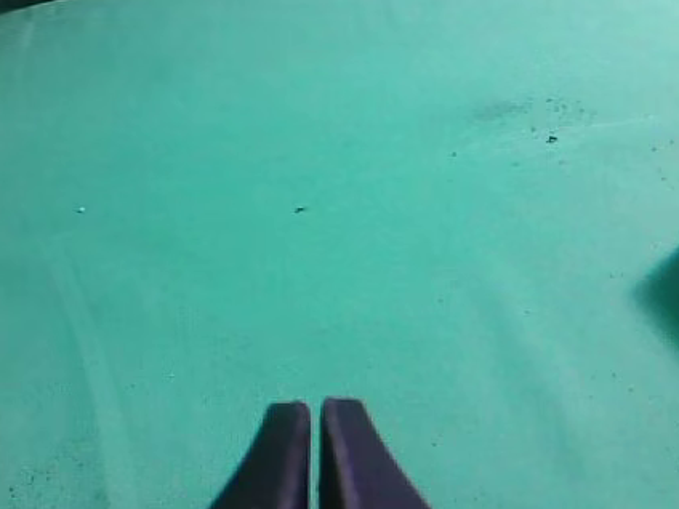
nearer the camera, pixel (x=495, y=498) or pixel (x=359, y=151): pixel (x=495, y=498)
pixel (x=495, y=498) → pixel (x=527, y=144) length: 204 mm
pixel (x=135, y=464) distance from lens: 295 mm
viewer distance to pixel (x=88, y=397): 325 mm
measured depth of pixel (x=44, y=317): 368 mm
d(pixel (x=135, y=464), pixel (x=44, y=317)): 108 mm
pixel (x=295, y=364) depth estimate: 321 mm
